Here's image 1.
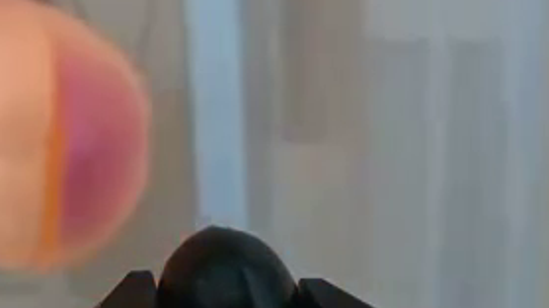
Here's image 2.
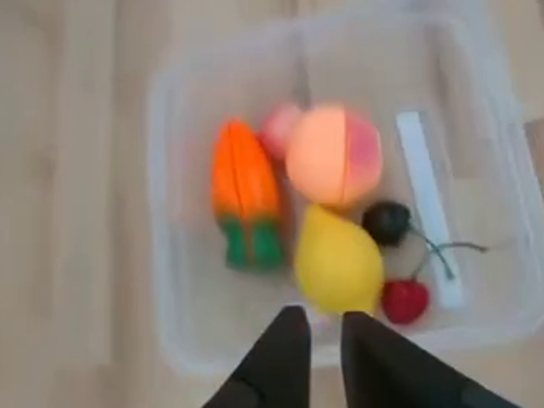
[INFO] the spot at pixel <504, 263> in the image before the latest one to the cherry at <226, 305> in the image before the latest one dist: 10 cm
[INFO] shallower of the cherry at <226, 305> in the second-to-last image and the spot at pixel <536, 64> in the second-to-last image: The cherry at <226, 305> in the second-to-last image
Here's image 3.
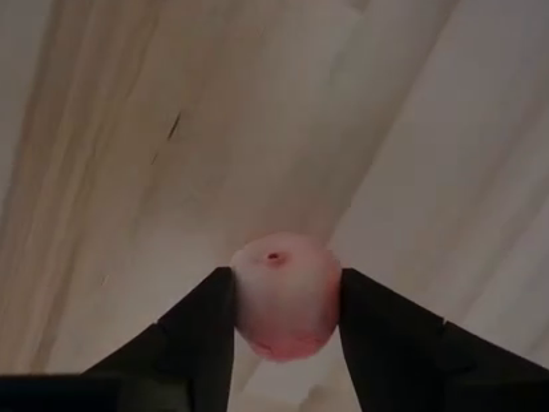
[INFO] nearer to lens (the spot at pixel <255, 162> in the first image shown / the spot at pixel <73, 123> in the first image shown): The spot at pixel <73, 123> in the first image shown
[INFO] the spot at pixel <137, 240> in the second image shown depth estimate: 34 cm
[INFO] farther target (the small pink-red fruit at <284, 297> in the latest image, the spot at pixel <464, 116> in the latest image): The spot at pixel <464, 116> in the latest image
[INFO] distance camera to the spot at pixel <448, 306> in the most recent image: 14 cm
